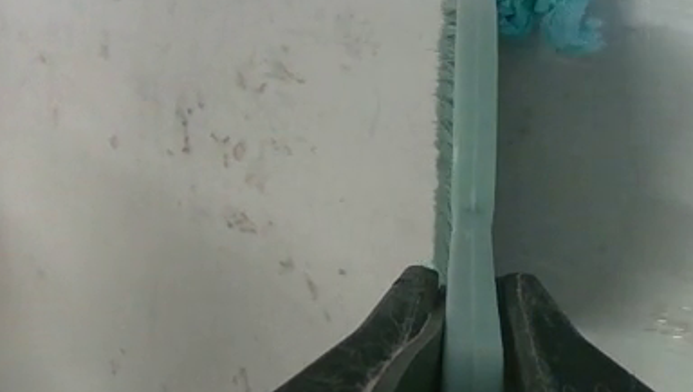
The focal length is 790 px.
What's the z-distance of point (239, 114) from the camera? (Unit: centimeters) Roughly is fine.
36

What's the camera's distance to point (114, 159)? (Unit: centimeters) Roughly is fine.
43

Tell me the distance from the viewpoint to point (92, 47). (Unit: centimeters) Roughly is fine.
43

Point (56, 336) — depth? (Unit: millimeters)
511

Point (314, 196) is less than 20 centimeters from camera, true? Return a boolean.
false

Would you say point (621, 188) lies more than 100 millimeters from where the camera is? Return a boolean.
true

